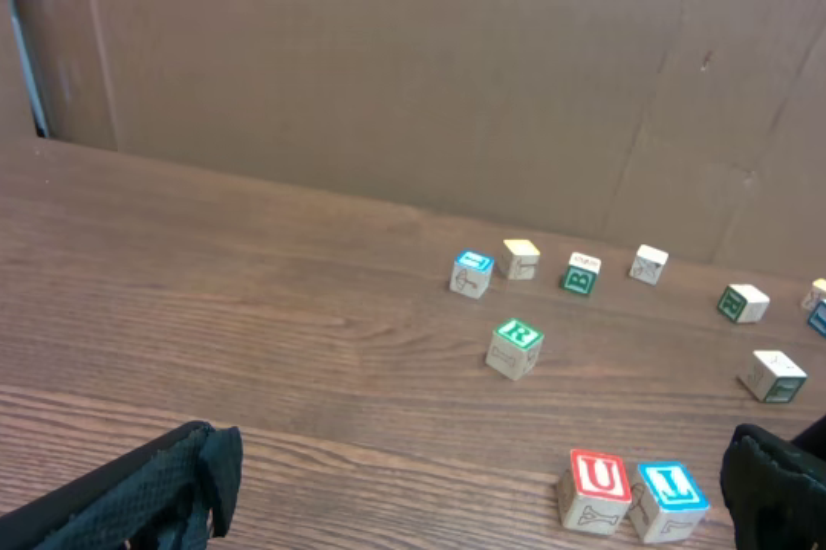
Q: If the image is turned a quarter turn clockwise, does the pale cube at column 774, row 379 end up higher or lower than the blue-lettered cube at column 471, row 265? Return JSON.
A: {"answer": "lower"}
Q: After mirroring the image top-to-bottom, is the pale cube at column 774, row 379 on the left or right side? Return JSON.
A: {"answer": "right"}
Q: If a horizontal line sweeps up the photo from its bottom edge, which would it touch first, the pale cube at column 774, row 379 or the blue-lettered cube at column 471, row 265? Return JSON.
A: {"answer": "the pale cube"}
